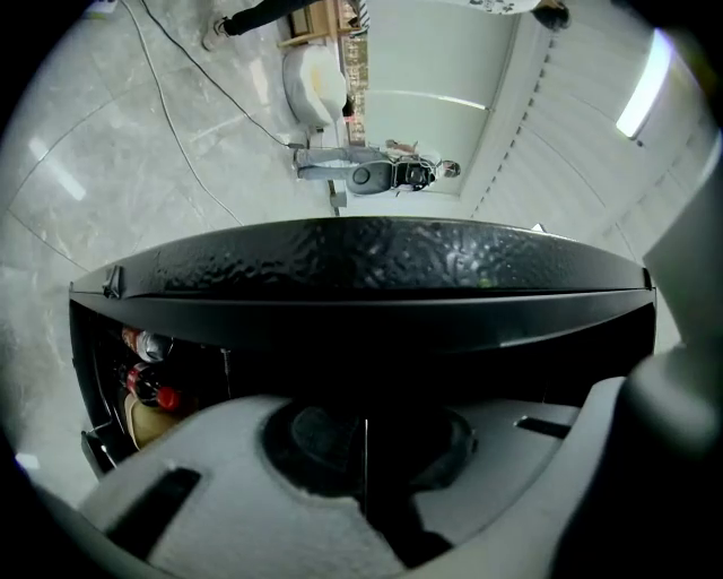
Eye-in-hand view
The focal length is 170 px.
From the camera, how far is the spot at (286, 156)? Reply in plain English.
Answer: The camera sees the spot at (286, 156) at a depth of 1.17 m.
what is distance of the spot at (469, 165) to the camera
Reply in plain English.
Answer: The estimated depth of the spot at (469, 165) from the camera is 2.28 m.
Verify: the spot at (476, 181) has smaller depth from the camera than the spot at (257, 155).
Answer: No.
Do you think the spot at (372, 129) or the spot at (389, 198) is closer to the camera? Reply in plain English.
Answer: Weighing the spot at (372, 129) against the spot at (389, 198) for camera distance, the nearer is the spot at (372, 129).
